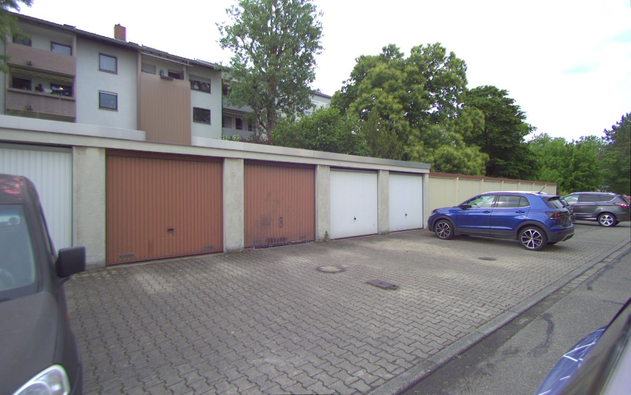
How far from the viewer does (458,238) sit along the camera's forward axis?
10.9 meters

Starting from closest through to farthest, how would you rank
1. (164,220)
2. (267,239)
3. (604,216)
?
(164,220) → (267,239) → (604,216)

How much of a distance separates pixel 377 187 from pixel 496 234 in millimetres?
4015

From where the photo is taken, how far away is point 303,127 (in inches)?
724

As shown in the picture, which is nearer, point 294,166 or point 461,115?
point 294,166

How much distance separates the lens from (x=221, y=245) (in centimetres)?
800

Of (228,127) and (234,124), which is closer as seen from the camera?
(228,127)

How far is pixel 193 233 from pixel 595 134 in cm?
9945

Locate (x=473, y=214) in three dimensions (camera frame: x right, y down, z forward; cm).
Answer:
(505, 62, 1017)

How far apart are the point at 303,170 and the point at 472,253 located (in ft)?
16.6

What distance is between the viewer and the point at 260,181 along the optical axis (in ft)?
28.7

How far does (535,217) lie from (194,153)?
906cm

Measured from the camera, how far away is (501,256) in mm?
8038

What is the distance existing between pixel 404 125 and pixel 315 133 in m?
7.85

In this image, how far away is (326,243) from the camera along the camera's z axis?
9.46 m

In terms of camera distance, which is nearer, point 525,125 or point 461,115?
point 461,115

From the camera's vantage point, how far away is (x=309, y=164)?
984 cm

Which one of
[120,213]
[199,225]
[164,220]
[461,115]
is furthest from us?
[461,115]

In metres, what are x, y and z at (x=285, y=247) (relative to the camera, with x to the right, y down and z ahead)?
(-0.69, 1.38, 8.76)

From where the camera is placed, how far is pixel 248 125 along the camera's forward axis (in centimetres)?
3387

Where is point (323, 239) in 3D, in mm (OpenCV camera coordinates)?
(367, 1351, 9967)

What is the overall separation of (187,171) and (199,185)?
1.36ft

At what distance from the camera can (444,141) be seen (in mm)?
23079
